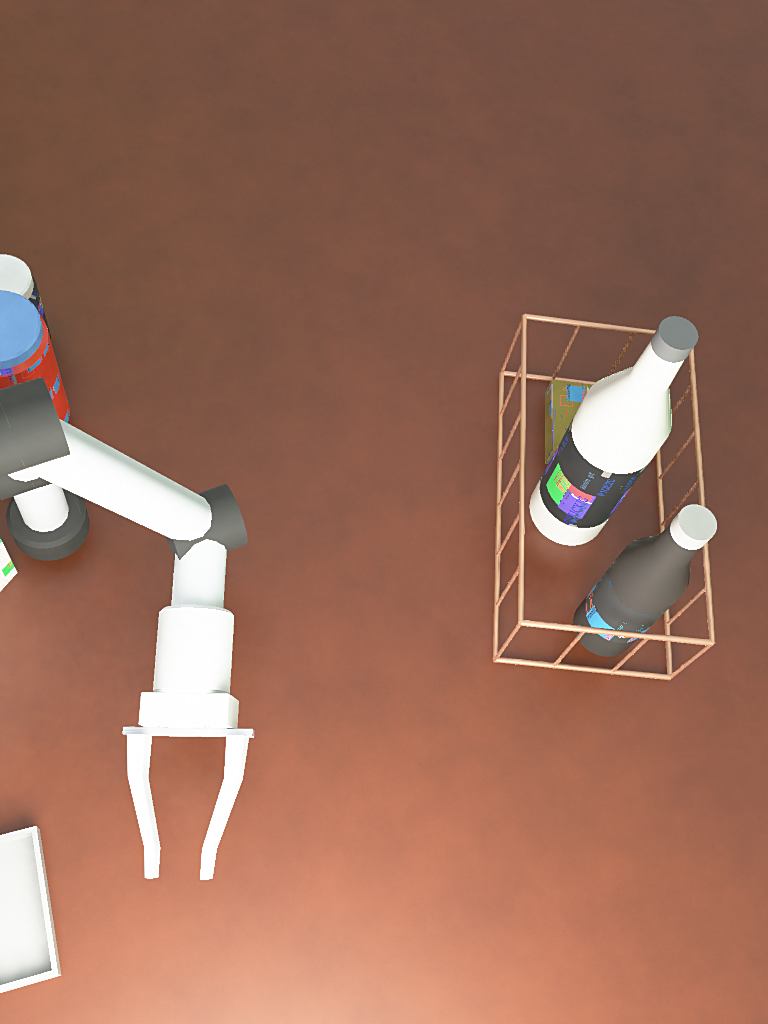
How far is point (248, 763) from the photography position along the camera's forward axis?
908 millimetres

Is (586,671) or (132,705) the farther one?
(586,671)

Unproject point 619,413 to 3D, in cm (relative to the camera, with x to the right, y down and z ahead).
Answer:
(18.9, -7.9, 85.1)

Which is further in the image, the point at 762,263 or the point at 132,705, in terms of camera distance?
the point at 762,263

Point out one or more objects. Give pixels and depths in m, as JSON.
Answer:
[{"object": "bottle", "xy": [644, 581], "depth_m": 0.855}]

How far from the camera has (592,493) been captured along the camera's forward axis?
3.078 feet

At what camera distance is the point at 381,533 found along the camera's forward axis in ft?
3.337

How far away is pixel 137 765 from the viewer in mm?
796

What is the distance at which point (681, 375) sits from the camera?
1141 mm

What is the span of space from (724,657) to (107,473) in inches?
23.76

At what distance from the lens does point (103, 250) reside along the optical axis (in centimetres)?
112.2

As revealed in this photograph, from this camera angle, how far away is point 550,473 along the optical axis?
0.977m

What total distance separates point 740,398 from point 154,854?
0.754m

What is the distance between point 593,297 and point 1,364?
63.2cm

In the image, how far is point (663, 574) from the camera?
33.17 inches

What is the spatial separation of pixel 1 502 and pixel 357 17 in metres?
0.764

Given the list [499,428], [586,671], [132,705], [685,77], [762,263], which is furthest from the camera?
[685,77]

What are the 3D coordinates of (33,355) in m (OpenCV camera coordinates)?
(-0.297, -0.133, 0.900)
